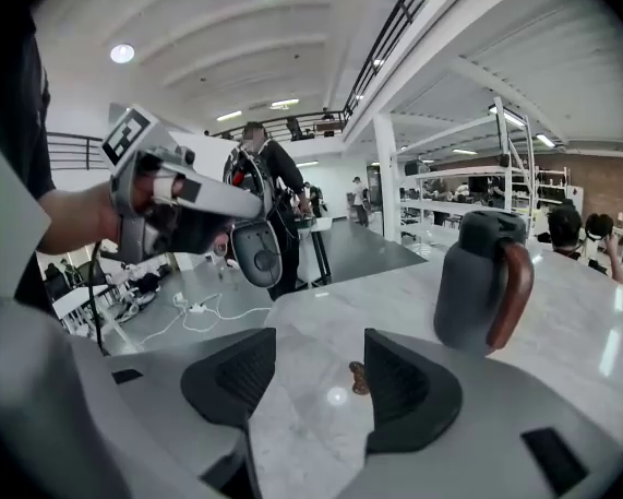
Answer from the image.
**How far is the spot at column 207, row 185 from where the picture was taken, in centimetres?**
12.0 cm

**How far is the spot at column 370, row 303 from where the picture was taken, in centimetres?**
39.3 cm

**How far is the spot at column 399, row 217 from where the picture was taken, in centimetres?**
331.6 cm

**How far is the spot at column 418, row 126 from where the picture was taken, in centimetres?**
375.6 cm

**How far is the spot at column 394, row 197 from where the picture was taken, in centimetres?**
316.6 cm

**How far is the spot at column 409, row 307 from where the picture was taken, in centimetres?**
35.1 cm

